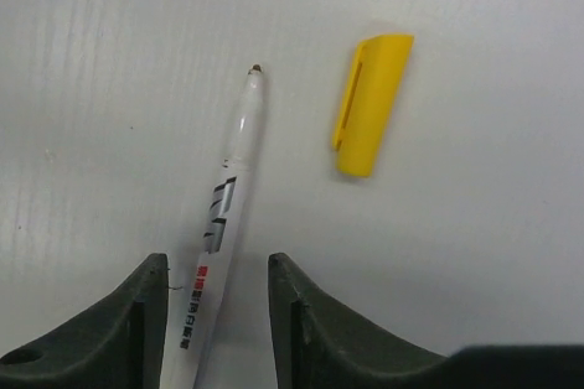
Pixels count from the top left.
<question>Quick check: fingertips to the yellow cap @ [380, 57], along the approach axis, how far?
[a] 9 mm
[b] 78 mm
[c] 18 mm
[d] 37 mm</question>
<answer>[d] 37 mm</answer>
<question>What direction, left or right, puts the gripper in line with the yellow cap @ [380, 57]?
[a] right
[b] left</question>
<answer>[a] right</answer>
<question>How far from the tips of my gripper is the pen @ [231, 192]?
[a] 129 mm
[b] 72 mm
[c] 22 mm
[d] 40 mm</question>
<answer>[c] 22 mm</answer>
